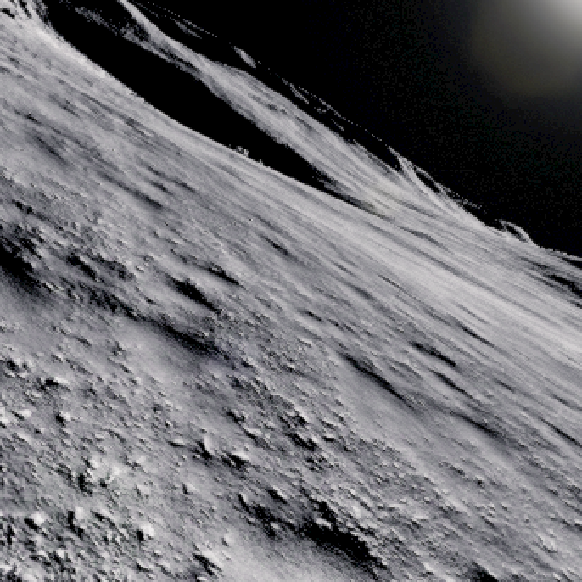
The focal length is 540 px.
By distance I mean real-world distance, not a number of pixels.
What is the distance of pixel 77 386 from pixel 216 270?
361 centimetres

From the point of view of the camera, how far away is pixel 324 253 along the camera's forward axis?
11.9 metres

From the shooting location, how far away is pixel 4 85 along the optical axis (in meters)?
10.2

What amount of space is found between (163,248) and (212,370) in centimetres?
263

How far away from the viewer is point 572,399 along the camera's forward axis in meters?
11.2

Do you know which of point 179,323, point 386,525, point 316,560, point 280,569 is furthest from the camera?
point 179,323

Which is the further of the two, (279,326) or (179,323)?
(279,326)

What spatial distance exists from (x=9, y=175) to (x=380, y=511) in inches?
216

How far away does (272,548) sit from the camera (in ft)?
10.7

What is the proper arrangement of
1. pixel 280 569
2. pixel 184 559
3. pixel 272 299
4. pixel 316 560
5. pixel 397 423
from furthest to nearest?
pixel 272 299
pixel 397 423
pixel 316 560
pixel 280 569
pixel 184 559

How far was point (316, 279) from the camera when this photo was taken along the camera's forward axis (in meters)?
9.43

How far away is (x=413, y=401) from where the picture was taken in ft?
21.4

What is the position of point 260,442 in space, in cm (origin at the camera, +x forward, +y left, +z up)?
(418, 22, -114)

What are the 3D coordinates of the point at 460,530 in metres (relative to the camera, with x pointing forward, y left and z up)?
(4.46, -1.40, -1.96)

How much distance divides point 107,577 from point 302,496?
5.12ft

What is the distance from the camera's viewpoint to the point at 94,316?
460 cm

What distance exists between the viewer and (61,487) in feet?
9.61

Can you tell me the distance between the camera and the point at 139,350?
4495mm

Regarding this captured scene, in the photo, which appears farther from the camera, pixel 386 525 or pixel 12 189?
pixel 12 189

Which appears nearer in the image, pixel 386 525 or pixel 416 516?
pixel 386 525

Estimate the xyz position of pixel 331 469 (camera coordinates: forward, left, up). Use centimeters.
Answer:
(433, -33, -140)

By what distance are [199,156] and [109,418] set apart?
13.7 m

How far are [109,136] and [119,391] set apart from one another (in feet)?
27.9
